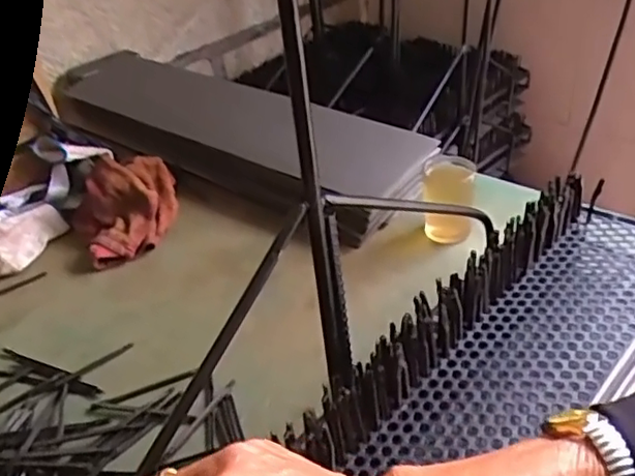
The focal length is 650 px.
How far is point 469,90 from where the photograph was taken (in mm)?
1290

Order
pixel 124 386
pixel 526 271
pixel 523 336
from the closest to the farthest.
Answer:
pixel 523 336, pixel 526 271, pixel 124 386

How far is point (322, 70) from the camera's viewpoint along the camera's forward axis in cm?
157.1

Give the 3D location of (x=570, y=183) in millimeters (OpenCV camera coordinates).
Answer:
(222, -48, 571)

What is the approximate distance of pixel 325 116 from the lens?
866 mm

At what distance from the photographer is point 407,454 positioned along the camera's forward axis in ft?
1.380

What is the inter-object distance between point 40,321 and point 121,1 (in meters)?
0.748

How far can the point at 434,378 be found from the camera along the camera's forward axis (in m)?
0.469

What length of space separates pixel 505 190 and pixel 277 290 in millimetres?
302

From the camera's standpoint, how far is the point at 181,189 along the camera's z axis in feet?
2.959

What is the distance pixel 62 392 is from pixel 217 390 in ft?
0.491

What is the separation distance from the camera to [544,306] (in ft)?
1.689

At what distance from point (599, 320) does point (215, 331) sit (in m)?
0.360

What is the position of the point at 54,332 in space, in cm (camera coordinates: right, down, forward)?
(-27.4, 9.9, 67.7)

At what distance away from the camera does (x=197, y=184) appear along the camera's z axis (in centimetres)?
89.8

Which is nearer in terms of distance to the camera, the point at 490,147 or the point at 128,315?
the point at 128,315

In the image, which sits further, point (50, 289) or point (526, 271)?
point (50, 289)

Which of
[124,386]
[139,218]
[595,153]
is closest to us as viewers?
[124,386]

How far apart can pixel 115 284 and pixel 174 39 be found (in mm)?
833

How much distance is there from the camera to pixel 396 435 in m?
0.434

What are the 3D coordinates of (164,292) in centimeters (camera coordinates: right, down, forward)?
(-16.8, 6.0, 71.4)

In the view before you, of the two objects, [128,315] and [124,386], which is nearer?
[124,386]

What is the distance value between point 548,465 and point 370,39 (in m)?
1.263
